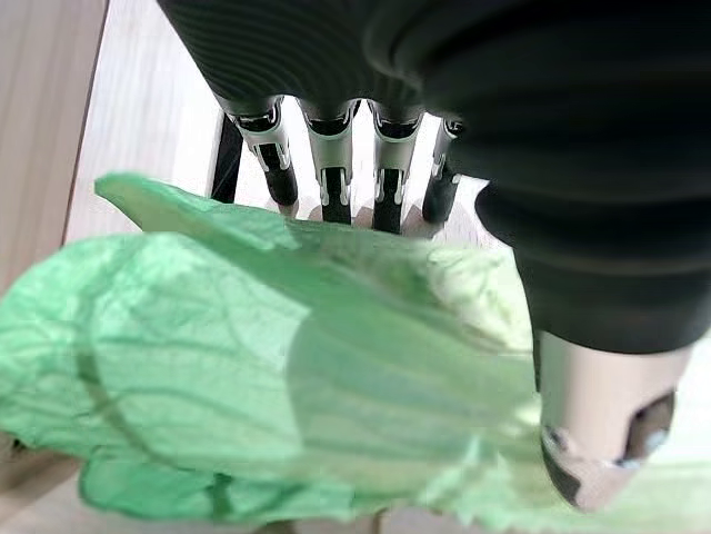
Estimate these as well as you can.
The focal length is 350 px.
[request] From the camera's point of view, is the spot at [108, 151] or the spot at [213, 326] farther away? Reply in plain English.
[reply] The spot at [108, 151] sits farther back.
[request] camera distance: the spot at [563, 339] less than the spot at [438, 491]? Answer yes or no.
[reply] Yes
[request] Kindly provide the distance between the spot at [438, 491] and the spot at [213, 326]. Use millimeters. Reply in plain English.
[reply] About 90 mm apart.
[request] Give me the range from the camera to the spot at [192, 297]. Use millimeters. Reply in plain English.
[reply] It's 124 mm away.
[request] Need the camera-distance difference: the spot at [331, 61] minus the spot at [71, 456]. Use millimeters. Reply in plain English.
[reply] That's about -34 mm.
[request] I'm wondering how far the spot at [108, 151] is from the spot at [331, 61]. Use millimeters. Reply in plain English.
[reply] That's roughly 142 mm.
